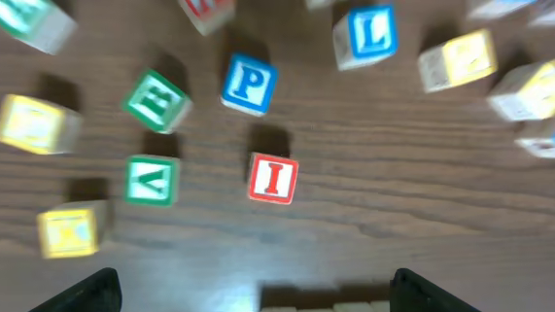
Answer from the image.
In the gripper's frame of reference, is the yellow cube @ (39, 125) up or down from the jaws' axis, and how much in centimetres? Use signs: + is up. +1.5
In the gripper's frame of reference, is the green-faced cube @ (157, 103) up or down from the jaws' axis, and how much in centimetres? Count up as positive. +2.6
What depth would a depth sensor at the camera report for the red-faced cube @ (274, 169) in centimetres? 20.8
Would you say the green-faced cube @ (157, 103) is left or right of the gripper? left
Would a move to the left bring the gripper in line with the red-faced cube @ (274, 169)? Yes or no? no
